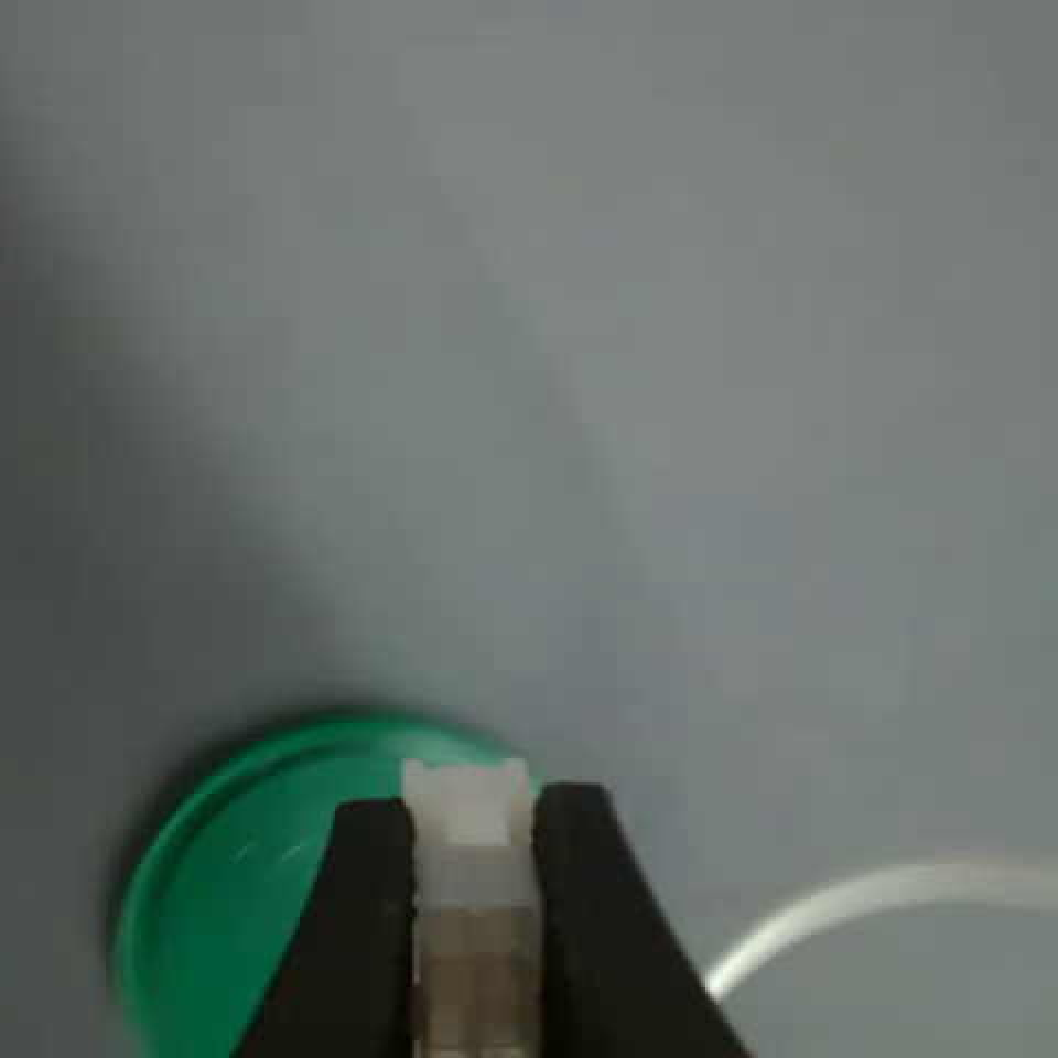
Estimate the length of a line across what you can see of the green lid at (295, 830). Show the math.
Actual size ≈ 6.8 cm
Opposite edges: (128, 1011), (398, 720)
Apparent size = √((398 − 128)² + (1011 − 720)²) = 397 px
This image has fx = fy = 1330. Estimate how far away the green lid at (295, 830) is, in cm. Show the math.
Depth = focal length × actual size / apparent size = 1330 × 6.8 / 397 = 22.8 cm
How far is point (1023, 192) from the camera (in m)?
0.220
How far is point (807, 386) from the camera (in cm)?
22.2
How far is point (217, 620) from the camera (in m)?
0.217
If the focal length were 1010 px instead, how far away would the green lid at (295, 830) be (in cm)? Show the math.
Depth = focal length × actual size / apparent size = 1010 × 6.8 / 397 = 17.3 cm
